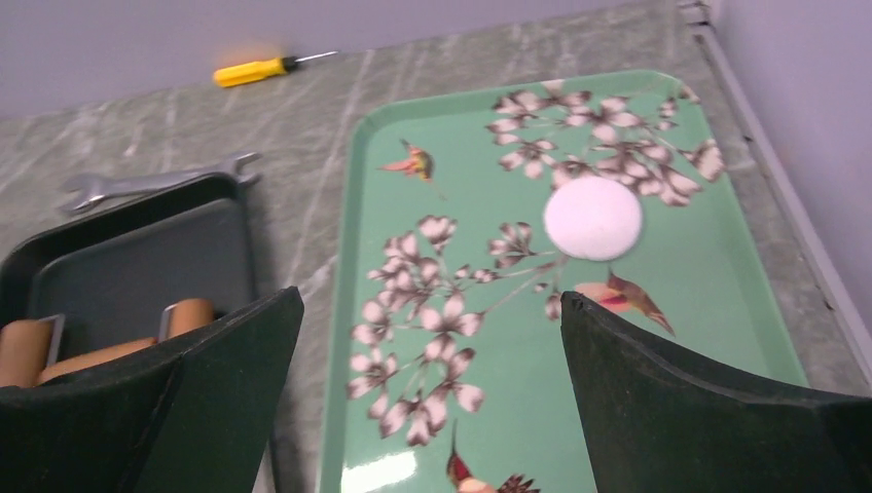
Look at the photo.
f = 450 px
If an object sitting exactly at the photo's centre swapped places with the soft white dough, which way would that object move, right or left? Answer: Right.
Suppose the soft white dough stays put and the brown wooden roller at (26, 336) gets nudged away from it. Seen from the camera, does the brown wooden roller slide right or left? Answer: Left.
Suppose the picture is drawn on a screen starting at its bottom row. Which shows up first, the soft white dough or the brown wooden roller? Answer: The brown wooden roller.
